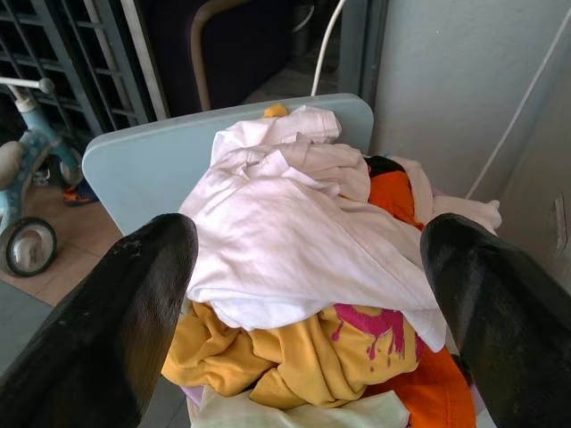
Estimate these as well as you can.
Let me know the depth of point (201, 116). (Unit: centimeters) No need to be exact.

about 44 cm

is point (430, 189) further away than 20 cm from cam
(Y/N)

Y

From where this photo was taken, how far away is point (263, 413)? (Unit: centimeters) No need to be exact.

about 23 cm

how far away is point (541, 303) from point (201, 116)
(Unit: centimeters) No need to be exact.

about 42 cm

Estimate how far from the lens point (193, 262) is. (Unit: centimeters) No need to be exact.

about 11 cm

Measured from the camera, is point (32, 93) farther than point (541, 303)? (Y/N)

Y

